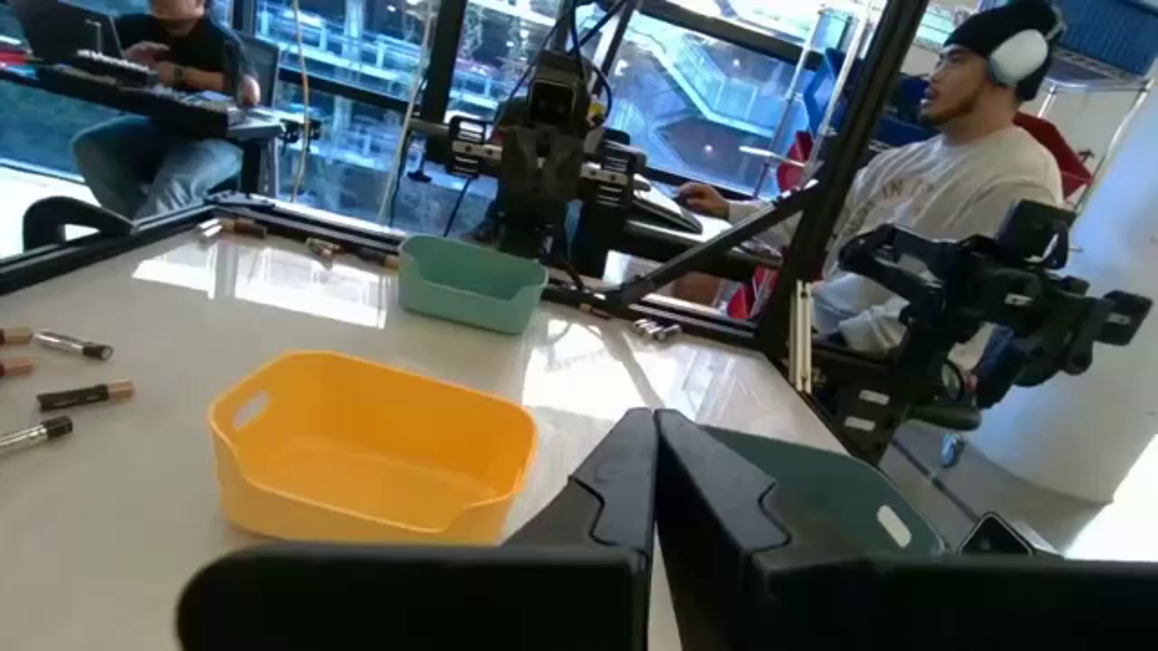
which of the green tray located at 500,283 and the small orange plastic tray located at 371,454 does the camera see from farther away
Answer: the green tray
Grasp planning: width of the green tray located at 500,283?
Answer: about 5.6 in
